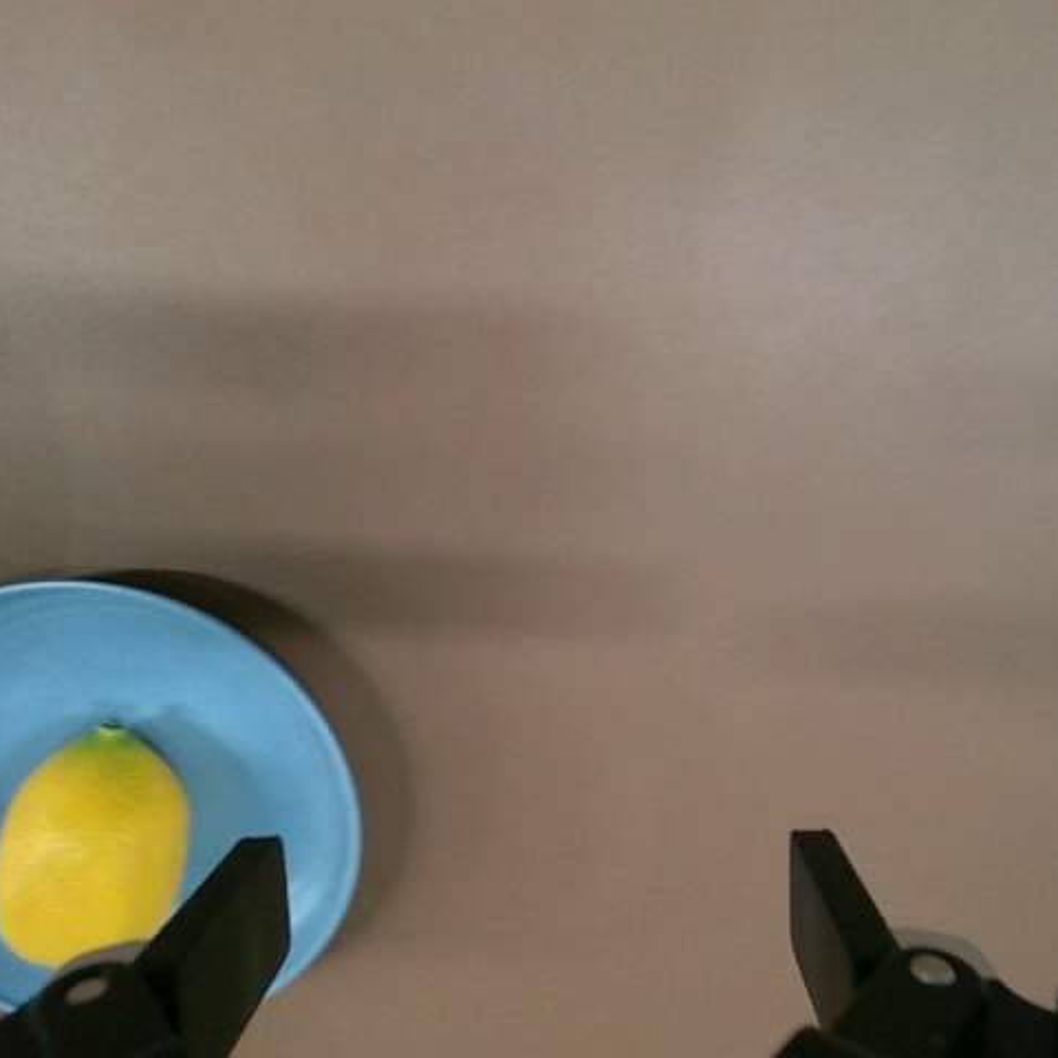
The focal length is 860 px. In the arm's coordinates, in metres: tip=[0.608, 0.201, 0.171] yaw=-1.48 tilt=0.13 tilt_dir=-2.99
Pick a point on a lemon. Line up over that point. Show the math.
Lemon: at (91, 847)
Where the gripper would land: (561, 574)
Gap right in the image ≈ -0.163 m
Gap up in the image ≈ -0.078 m
Image right, in the arm's axes = (cos(yaw), sin(yaw)) = (cos(-1.48), sin(-1.48)) = (0.091, -0.996)
Image up, in the arm's axes = (-sin(yaw), cos(yaw)) = (0.996, 0.091)
Move = gap right × image right + gap up × image up = -0.163 × (0.091, -0.996) + (-0.078) × (0.996, 0.091) = (-0.093, 0.155) m
Target = tip + move = (0.608, 0.201) + (-0.093, 0.155) = (0.515, 0.356) m
Distance to move = √((-0.093)² + 0.155²) = 0.181 m
Lined up before moving (within 0.02 m)? 0.181 ≥ 0.02, so no
